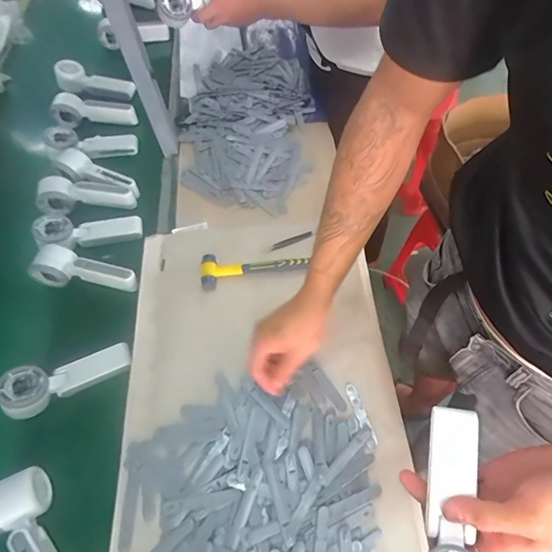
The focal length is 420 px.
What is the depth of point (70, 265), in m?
0.659
